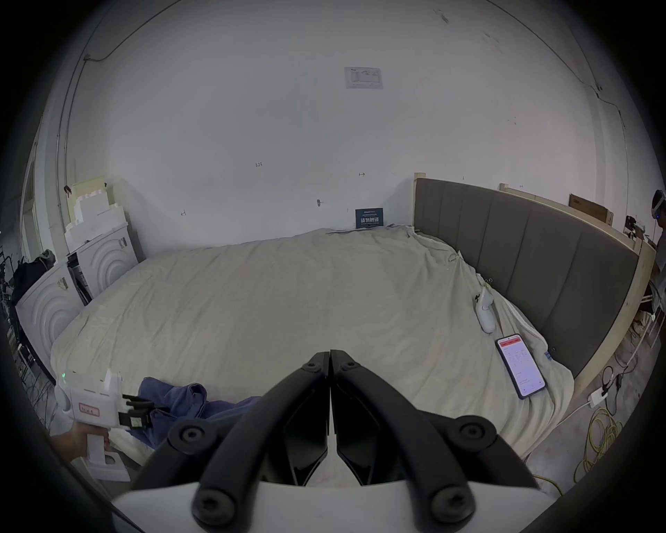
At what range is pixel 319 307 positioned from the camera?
0.530 metres

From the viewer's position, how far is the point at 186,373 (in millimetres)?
331

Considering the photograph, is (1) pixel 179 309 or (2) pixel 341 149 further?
(2) pixel 341 149

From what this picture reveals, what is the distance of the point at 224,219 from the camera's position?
3.773ft

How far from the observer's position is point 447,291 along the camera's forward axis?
513 millimetres

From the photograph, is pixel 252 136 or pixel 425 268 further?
pixel 252 136

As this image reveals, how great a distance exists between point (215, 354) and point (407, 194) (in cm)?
125.9

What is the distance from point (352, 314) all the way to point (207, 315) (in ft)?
1.430

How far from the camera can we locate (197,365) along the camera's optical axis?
35.6cm

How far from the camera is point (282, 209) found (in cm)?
115.3

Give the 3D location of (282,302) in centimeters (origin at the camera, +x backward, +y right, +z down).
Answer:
(-56.2, -15.0, 10.4)

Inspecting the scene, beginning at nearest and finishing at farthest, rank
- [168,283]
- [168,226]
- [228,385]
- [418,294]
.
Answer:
[228,385], [418,294], [168,283], [168,226]

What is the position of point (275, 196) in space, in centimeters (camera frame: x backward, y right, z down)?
(-111.5, -35.0, -42.9)

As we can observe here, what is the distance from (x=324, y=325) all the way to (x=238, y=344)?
220 millimetres

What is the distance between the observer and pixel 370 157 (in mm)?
1042

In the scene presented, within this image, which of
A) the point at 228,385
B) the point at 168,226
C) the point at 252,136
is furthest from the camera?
the point at 168,226

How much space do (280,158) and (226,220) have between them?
53.2 cm

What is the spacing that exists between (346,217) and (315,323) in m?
0.860

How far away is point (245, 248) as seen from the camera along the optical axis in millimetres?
1028

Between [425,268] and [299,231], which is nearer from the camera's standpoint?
[425,268]

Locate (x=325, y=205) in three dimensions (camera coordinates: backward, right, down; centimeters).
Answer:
(-116.1, -5.1, -37.1)

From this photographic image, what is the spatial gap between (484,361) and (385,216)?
1.044 meters

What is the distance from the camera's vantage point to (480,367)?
29.7 cm
